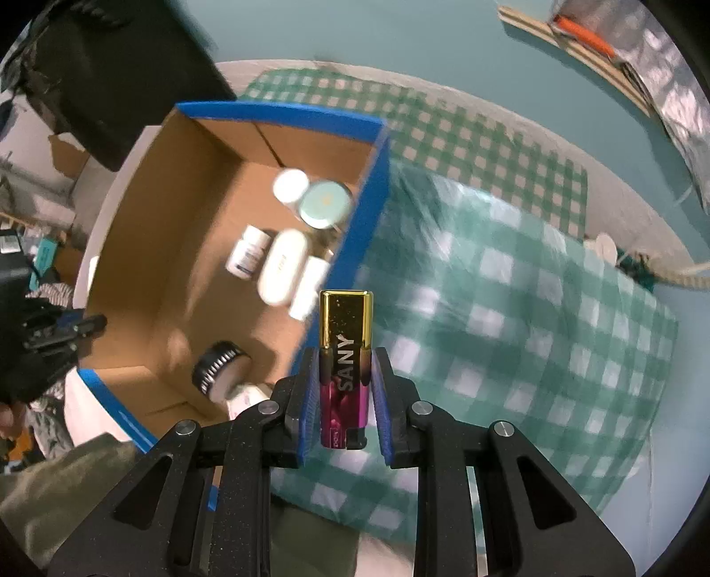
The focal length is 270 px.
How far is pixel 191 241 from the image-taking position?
28.9 centimetres

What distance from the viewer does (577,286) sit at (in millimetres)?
216

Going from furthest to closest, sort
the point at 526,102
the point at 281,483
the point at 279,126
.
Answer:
the point at 526,102 → the point at 281,483 → the point at 279,126

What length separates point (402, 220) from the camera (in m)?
0.26

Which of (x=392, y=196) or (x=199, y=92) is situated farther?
(x=199, y=92)

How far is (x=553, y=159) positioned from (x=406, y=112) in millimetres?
440

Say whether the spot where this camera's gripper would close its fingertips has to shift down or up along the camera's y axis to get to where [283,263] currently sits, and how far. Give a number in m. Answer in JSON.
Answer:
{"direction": "up", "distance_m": 0.057}

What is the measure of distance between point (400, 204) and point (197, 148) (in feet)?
0.78

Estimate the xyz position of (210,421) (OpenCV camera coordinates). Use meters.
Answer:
(-0.147, 0.148, 0.248)

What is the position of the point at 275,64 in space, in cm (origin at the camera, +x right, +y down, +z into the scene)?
(-24.1, -78.7, 70.6)

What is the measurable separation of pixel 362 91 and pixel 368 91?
0.058 ft

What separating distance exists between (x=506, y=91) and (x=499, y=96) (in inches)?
1.32

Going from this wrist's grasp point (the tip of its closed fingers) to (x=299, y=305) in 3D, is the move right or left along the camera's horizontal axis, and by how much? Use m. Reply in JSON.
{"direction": "left", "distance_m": 0.036}

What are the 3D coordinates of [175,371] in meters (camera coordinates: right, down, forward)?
(-0.199, 0.100, 0.270)

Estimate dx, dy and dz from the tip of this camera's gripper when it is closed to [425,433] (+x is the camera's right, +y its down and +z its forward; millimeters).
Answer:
(22, 4, -63)

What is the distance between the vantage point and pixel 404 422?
0.231 ft

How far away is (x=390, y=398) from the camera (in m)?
0.08

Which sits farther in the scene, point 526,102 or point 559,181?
point 559,181

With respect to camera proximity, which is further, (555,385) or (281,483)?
(281,483)

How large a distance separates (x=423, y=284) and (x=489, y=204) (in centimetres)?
11.1

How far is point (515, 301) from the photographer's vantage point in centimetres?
22.8

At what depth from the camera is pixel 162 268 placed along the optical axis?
0.896ft

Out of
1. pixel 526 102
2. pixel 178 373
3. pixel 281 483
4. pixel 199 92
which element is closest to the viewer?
pixel 281 483

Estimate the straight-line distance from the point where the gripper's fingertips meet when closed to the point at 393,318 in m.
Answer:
0.12

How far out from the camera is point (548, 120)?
0.47m

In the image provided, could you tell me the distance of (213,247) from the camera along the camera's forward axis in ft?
0.93

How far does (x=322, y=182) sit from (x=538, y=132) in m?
0.73
